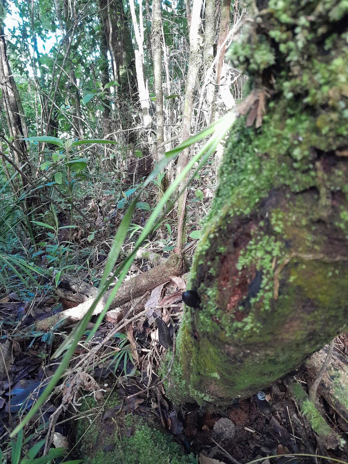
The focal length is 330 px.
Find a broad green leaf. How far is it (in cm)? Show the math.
Location: (92, 141)
Opposite edges: (71, 143), (118, 142)
Size in pixels = √((118 − 71)² + (143 − 142)²) = 47 px
Physical size ≈ 16.1 cm
Distance from the camera = focal length × physical size ÷ size in pixels = 330 × 16.1 ÷ 47 = 113.0 cm
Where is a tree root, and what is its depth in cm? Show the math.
Location: (121, 293)
Opposite edges: (36, 330), (182, 264)
Size in pixels = √((182 − 36)² + (330 − 264)²) = 160 px
Physical size ≈ 53.6 cm
Distance from the camera = focal length × physical size ÷ size in pixels = 330 × 53.6 ÷ 160 = 110.5 cm
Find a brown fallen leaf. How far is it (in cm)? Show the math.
Location: (82, 384)
Opposite edges: (62, 393), (97, 383)
Size in pixels = √((97 − 62)² + (393 − 383)²) = 36 px
Physical size ≈ 9.2 cm
Distance from the camera = focal length × physical size ÷ size in pixels = 330 × 9.2 ÷ 36 = 84.3 cm
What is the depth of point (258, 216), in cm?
45.9
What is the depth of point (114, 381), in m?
0.881
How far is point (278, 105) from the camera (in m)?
0.431
